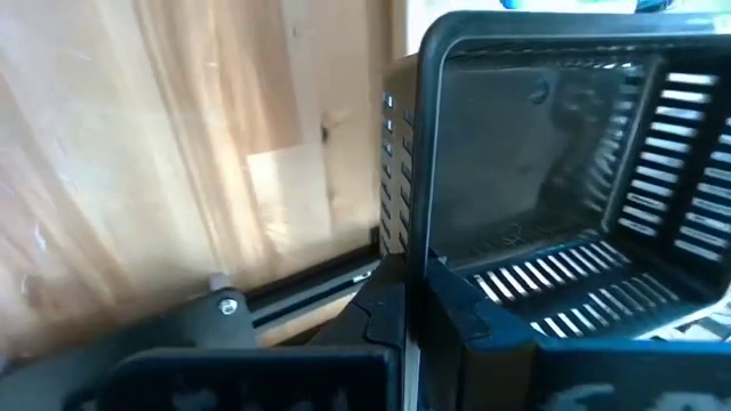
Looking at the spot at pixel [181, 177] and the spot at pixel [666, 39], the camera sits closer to the spot at pixel [666, 39].
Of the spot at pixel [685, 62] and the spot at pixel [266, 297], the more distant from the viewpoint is the spot at pixel [266, 297].
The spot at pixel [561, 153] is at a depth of 0.185m.
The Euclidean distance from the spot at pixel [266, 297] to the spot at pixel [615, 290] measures 0.191m.
